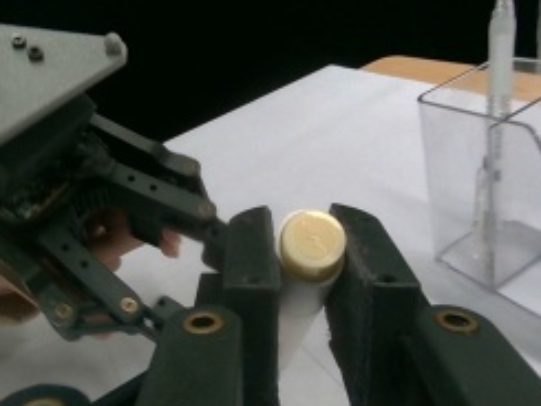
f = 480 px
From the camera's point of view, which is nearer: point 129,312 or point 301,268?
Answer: point 301,268
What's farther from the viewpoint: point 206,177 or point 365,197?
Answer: point 206,177
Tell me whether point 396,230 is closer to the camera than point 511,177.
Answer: No
